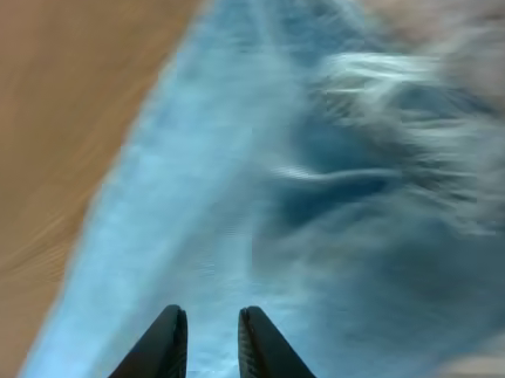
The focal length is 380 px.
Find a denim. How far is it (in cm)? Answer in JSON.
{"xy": [218, 235], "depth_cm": 16.6}
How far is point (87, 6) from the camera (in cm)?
17.4
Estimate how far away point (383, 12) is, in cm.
9.9
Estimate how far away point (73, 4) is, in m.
0.18
